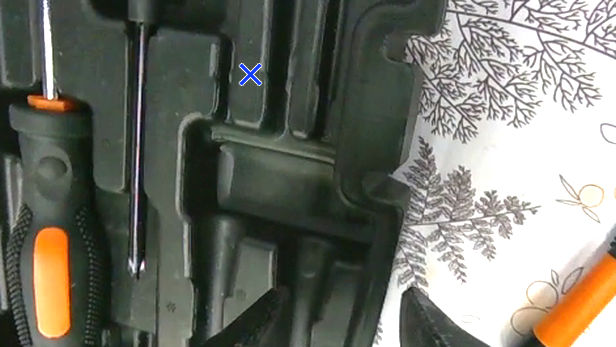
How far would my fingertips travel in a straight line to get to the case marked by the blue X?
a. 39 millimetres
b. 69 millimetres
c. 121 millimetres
b. 69 millimetres
